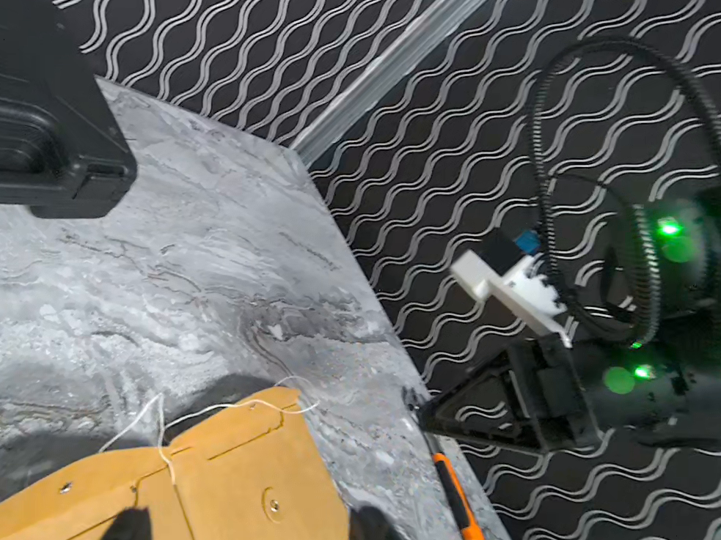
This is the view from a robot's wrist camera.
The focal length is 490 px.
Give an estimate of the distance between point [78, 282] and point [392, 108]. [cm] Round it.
About 64 centimeters.
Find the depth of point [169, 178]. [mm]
492 millimeters from the camera.
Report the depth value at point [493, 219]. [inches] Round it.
Estimated at 30 inches.
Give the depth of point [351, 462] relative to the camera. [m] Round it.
0.50 meters, roughly.
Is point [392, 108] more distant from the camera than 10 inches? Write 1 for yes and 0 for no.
1
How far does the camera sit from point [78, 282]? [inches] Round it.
Maybe 13 inches.
